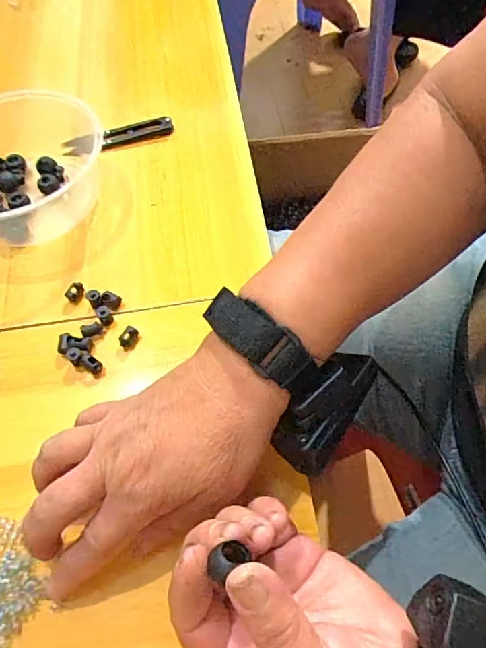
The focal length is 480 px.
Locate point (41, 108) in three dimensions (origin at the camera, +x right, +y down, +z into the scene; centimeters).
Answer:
(-17.1, -18.3, 40.6)

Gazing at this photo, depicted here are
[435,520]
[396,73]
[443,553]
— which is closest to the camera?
[443,553]

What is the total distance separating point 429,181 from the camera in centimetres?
24.0

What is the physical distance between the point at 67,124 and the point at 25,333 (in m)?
0.198

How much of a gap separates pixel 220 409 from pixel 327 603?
0.105 meters

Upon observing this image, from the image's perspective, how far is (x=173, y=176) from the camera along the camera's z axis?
0.422 metres

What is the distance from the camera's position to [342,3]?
1.372 m

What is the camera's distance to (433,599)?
0.202 meters

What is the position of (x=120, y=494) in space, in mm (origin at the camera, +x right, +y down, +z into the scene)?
(-58, 81, 228)

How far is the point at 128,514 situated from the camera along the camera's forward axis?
22.9 centimetres

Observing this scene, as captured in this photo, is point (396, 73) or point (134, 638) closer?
point (134, 638)

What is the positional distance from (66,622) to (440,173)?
303 mm

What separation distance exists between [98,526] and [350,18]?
63.85 inches

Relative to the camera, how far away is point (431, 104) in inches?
9.57

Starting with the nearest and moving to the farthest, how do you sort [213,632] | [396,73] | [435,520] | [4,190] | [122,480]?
[213,632]
[122,480]
[435,520]
[4,190]
[396,73]

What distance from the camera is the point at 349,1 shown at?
138.0 cm

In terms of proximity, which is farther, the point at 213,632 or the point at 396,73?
the point at 396,73

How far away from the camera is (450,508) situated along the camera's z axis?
0.361m

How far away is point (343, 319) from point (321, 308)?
0.014 meters

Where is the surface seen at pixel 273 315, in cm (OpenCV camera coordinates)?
(1.5, -0.4, 23.4)

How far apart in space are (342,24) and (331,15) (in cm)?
8.7

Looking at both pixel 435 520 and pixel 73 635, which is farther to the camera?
pixel 435 520

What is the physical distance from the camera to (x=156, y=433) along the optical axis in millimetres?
232
